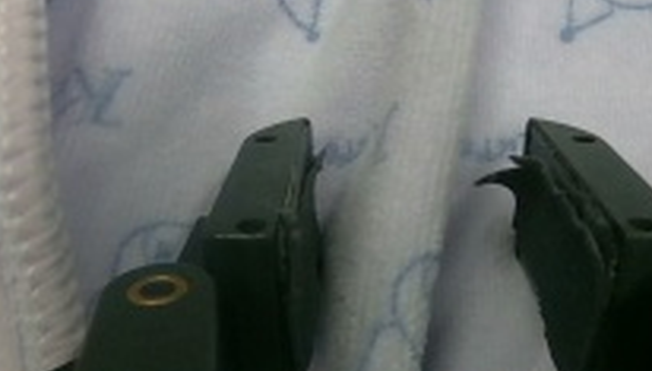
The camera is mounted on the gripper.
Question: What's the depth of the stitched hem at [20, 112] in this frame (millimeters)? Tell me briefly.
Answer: Measured from the camera, the stitched hem at [20, 112] is 101 mm away.

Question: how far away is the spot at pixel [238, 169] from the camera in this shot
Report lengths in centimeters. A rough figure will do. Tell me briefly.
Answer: Measured from the camera, the spot at pixel [238, 169] is 9 cm away.

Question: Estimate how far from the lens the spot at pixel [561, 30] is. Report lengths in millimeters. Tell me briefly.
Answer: The distance between the lens and the spot at pixel [561, 30] is 123 mm.

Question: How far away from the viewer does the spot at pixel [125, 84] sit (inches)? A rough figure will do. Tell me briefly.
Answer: The depth of the spot at pixel [125, 84] is 5 in.

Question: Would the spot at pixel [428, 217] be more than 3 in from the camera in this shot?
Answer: yes

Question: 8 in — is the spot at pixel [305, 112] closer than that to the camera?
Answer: yes

